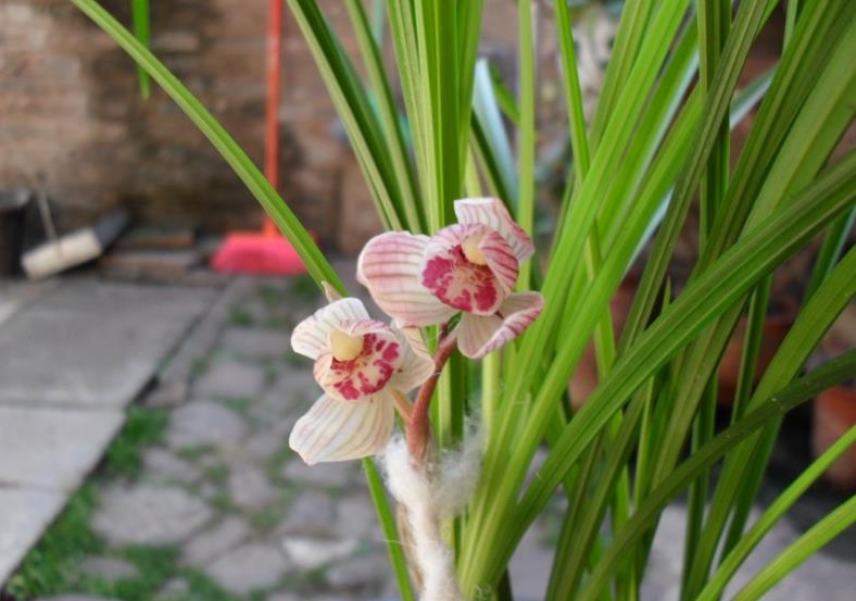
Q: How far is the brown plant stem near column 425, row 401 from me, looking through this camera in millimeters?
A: ~377 mm
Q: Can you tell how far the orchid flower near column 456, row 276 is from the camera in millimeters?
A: ~354 mm
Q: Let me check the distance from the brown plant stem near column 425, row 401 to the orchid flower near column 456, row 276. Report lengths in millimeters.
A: ~39 mm
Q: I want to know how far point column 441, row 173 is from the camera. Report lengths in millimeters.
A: ~378 mm
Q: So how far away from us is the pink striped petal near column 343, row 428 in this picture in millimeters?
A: ~371 mm
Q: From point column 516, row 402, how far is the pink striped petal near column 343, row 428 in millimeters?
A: ~49 mm
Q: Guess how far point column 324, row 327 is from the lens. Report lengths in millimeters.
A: ~369 mm
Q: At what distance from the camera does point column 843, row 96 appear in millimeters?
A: ~358 mm
